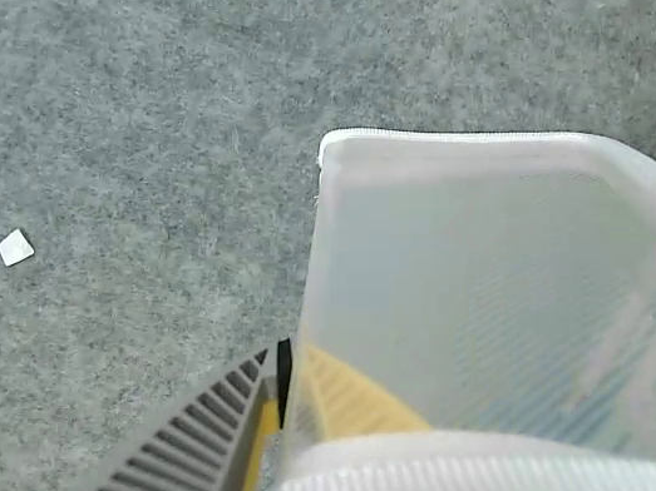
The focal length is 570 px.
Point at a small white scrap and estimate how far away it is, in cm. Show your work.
Location: (15, 248)
Opposite edges: (0, 254), (28, 240)
Span in the image = √((28 - 0)² + (254 - 240)²) = 31 px
True span ≈ 1.4 cm
Depth = focal length × true span / span in the image = 570 × 1.4 / 31 = 25.7 cm
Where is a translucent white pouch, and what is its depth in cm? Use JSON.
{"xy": [492, 288], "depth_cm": 19.4}
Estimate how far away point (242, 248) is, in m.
0.260
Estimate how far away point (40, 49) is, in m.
0.246
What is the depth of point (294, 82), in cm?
25.3
